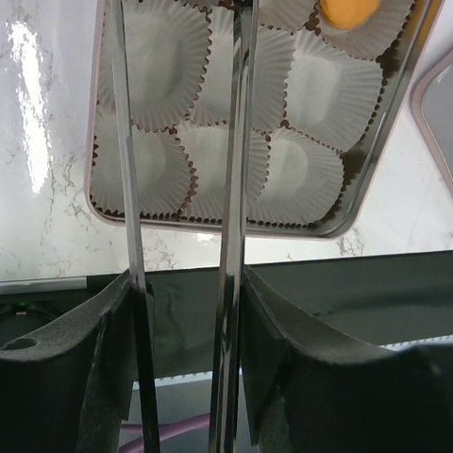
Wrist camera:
The distance from the fingertips to the orange cookie at pixel [346, 14] is 19.4 cm.
Aligning the TCP with the metal tray at pixel [398, 61] requires a shift to the right.
Moving straight along its axis, the tool tip reaches the level of the metal tray at pixel [398, 61] after 14.5 cm.
